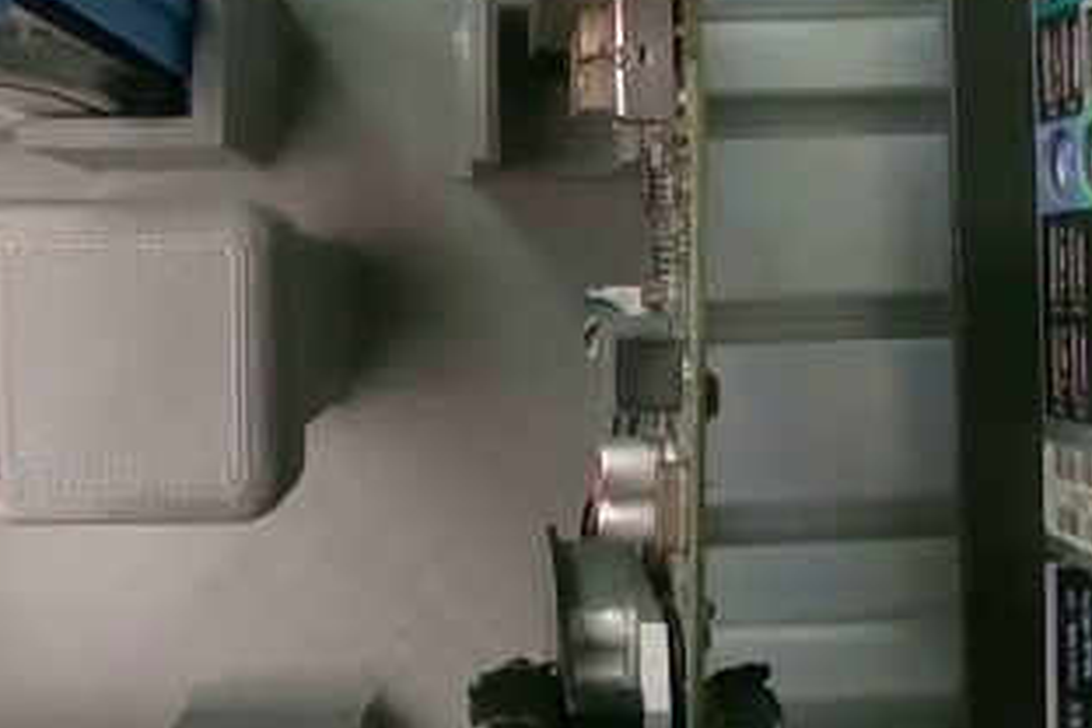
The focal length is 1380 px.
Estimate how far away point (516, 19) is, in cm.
22.8
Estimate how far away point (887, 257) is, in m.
0.270
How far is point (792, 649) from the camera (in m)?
0.271
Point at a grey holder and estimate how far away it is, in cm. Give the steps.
Position in the image: (155, 344)
Edges: (157, 204), (157, 523)
Span in the image = 523 - 204 = 319 px
Actual span ≈ 2.8 cm
Depth = focal length · actual span / span in the image = 1380 · 2.8 / 319 = 12.1 cm
